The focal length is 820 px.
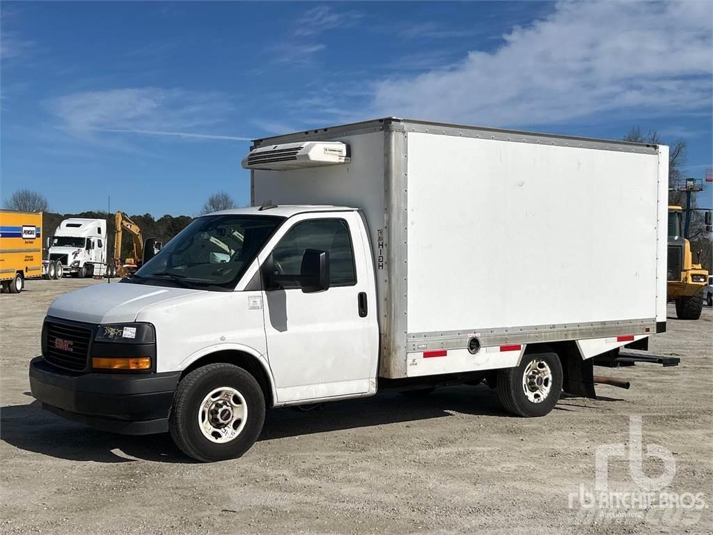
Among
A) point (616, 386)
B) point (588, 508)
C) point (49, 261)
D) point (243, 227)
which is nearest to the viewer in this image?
point (588, 508)

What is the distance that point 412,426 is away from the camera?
8562mm

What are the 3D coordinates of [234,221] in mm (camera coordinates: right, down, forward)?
(-1157, -438, 7781)

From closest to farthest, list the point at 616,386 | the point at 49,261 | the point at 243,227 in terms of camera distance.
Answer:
the point at 243,227, the point at 616,386, the point at 49,261

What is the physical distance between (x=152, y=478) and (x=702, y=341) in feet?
46.6

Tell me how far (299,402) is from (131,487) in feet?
5.56

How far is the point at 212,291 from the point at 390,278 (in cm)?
168

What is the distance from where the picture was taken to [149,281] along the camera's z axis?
7469mm

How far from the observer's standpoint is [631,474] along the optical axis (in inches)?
266

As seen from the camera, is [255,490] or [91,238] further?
[91,238]

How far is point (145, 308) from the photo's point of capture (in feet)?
21.5

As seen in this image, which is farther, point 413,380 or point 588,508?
point 413,380

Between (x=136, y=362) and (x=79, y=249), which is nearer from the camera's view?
(x=136, y=362)

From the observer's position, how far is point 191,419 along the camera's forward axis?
6672 mm

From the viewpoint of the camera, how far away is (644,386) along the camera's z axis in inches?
440

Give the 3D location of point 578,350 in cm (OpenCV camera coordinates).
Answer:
(249, 93, 921)

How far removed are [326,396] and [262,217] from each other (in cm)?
174

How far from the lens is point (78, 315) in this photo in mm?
6902

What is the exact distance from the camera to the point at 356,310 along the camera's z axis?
7523mm

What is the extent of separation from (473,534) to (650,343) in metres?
12.6

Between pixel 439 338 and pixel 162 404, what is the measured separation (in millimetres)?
2762

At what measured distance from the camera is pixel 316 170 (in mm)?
8398

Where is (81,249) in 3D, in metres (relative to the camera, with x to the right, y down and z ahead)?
(-15.19, -1.02, 45.34)
